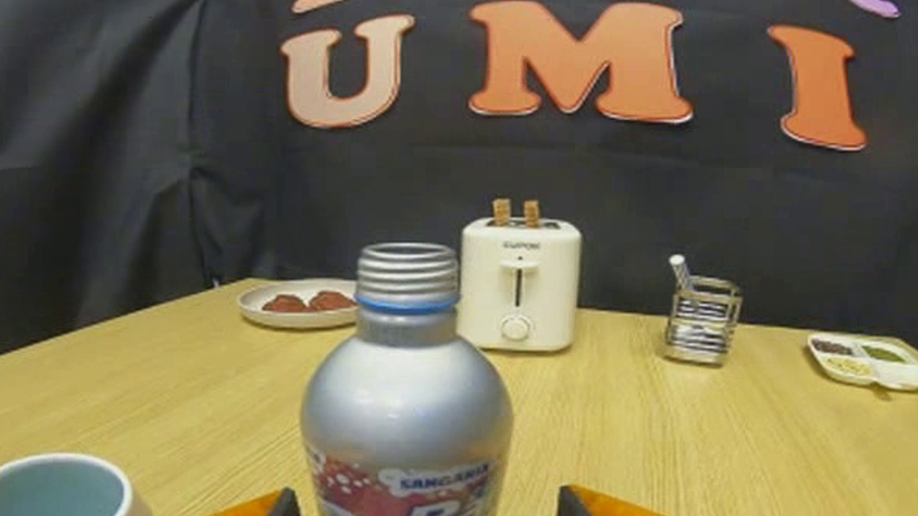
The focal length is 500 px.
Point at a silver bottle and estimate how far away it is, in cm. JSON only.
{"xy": [406, 445], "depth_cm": 14.5}
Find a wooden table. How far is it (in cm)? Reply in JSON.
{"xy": [774, 460], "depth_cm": 31.2}
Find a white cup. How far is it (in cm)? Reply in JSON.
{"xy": [53, 509], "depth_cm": 15.9}
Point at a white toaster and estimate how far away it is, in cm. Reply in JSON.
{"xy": [521, 282], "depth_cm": 59.5}
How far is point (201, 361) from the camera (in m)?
0.57
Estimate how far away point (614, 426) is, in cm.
40.3
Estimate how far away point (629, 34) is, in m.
0.65
